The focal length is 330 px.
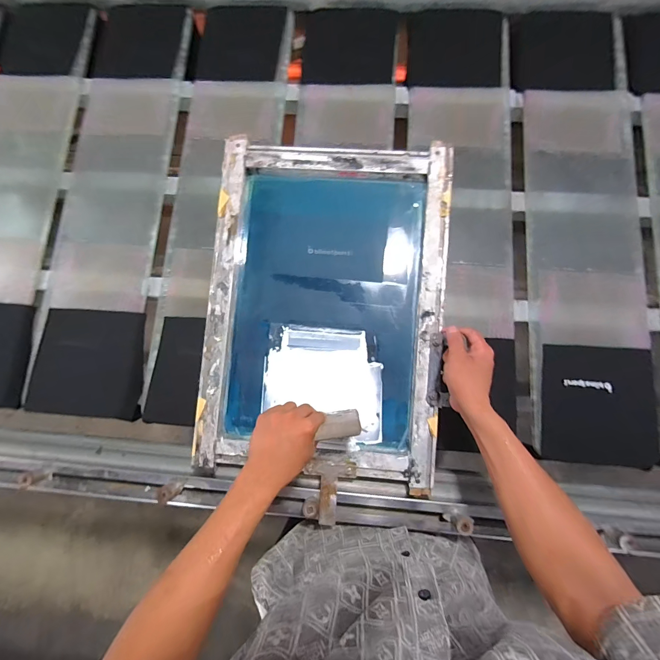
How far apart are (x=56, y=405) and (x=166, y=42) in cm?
79.8

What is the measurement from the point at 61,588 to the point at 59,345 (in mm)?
1137

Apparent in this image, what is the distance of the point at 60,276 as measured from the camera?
0.62 metres

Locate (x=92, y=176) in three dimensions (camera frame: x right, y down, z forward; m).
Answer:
(-0.454, -0.293, 0.621)

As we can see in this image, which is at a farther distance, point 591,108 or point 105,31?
point 105,31

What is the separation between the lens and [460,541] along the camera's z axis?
510mm

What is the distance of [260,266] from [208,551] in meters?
0.41

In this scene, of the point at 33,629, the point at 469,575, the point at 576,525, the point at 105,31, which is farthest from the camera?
the point at 33,629

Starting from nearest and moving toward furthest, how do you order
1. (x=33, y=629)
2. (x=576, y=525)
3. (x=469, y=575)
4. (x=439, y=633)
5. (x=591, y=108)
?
(x=439, y=633), (x=576, y=525), (x=469, y=575), (x=591, y=108), (x=33, y=629)

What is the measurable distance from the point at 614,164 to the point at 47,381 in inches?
43.11

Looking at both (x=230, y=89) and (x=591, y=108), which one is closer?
(x=591, y=108)

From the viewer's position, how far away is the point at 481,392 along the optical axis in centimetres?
43.7

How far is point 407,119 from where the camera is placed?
2.094 ft

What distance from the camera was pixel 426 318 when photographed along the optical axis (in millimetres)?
527

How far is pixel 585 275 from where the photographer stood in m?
0.54

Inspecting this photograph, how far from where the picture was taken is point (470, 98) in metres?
0.60

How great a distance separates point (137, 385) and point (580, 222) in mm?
847

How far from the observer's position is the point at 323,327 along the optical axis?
22.08 inches

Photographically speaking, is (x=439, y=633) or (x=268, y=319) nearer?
(x=439, y=633)

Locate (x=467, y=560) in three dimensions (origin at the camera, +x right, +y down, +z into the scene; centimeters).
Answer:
(20.1, 33.9, 47.8)

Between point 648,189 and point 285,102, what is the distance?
69.4 cm

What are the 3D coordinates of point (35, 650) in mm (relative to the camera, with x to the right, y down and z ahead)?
(-981, 1070, 1085)

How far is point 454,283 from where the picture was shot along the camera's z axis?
58.9 cm
